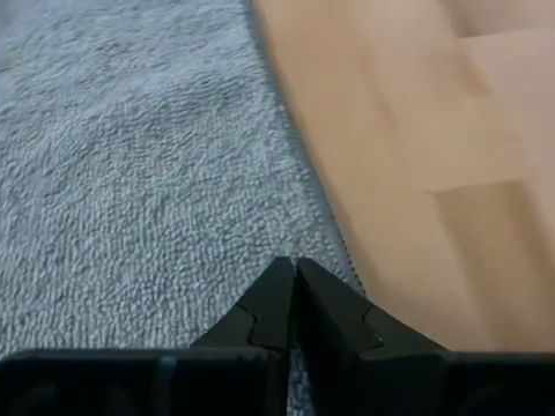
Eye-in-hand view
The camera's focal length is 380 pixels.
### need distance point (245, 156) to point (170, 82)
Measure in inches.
1.8

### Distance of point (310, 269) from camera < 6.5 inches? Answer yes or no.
yes

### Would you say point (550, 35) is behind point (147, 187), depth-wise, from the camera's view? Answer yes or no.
yes

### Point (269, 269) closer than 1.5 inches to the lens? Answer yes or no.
no

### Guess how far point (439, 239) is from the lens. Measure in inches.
4.6

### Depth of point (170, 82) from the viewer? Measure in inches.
5.7

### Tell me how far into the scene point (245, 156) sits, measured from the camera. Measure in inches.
5.1

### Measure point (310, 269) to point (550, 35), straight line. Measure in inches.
6.0

